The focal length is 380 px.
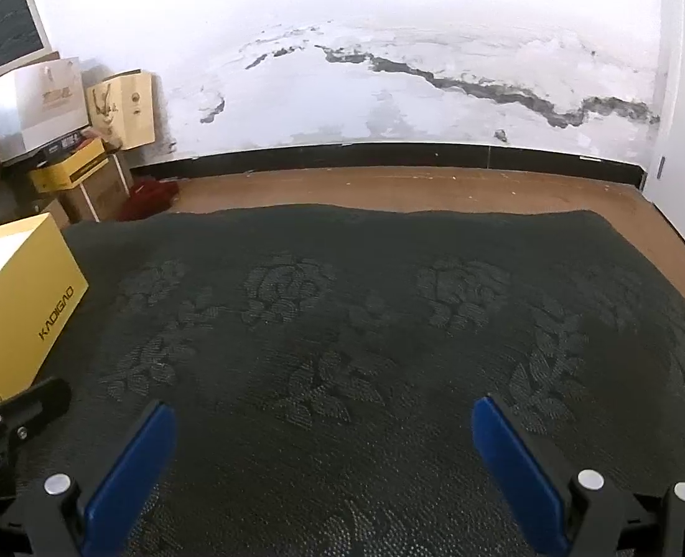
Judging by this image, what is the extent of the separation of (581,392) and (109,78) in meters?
1.807

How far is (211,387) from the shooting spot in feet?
0.889

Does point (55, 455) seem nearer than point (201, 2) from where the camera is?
Yes

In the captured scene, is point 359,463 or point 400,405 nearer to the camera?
point 359,463

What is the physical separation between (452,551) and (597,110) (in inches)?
68.05

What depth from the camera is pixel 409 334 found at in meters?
0.298

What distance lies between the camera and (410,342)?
29.1 centimetres

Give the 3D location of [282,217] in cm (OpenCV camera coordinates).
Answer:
(-7.1, -7.3, 44.9)

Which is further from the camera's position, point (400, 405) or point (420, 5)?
point (420, 5)

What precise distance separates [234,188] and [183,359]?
53.76 inches

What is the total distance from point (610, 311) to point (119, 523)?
0.382 m

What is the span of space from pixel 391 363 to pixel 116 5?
1.824 metres

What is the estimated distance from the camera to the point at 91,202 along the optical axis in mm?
1253

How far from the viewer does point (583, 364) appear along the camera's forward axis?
10.02 inches

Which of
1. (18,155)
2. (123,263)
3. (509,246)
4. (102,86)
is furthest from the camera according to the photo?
(102,86)

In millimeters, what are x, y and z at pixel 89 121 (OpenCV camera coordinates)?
(-1145, -739, 1352)

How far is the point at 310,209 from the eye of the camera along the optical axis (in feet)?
1.513

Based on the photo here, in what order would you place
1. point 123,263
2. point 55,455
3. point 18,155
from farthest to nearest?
point 18,155 > point 123,263 > point 55,455

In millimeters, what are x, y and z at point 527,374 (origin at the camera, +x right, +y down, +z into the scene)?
(140, 70, 256)

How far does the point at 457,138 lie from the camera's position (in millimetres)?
1448

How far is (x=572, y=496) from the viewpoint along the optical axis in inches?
2.46

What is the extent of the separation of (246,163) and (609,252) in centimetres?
152.9

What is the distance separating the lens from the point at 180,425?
0.246 meters
